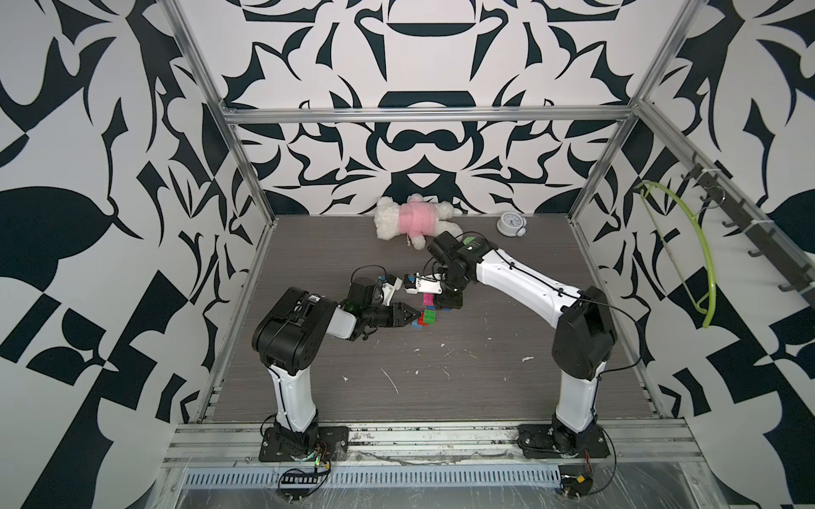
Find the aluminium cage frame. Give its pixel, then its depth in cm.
(659, 462), 73.5 cm
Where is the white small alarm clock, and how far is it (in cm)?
(512, 224), 116.0 cm
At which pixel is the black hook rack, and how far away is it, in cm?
(747, 225), 61.1 cm
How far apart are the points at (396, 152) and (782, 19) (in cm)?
87.1
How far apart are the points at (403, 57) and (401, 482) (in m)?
1.029
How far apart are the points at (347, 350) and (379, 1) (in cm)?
87.9
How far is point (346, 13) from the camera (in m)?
0.765
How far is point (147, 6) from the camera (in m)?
0.689
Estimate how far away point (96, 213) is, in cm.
58.4
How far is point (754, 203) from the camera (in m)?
0.626
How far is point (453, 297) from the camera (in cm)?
77.6
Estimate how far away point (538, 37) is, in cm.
81.3
